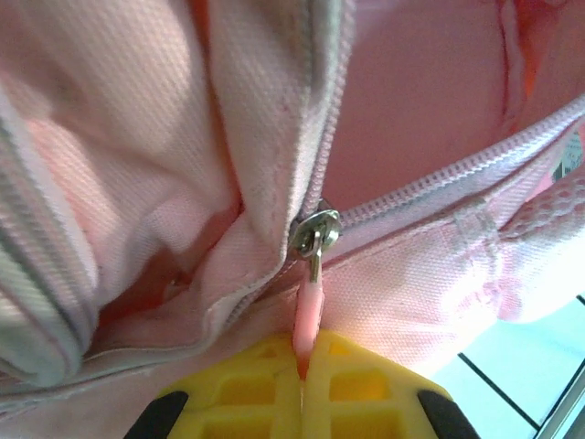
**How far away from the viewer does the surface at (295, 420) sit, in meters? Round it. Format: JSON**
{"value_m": 0.06}

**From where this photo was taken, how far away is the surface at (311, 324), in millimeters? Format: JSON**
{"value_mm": 85}

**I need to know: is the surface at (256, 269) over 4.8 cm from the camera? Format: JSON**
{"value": true}

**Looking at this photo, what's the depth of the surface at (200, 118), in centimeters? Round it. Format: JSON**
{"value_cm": 7}

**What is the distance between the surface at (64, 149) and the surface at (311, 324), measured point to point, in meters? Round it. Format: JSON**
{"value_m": 0.06}

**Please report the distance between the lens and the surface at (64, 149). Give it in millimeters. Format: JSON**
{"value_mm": 68}

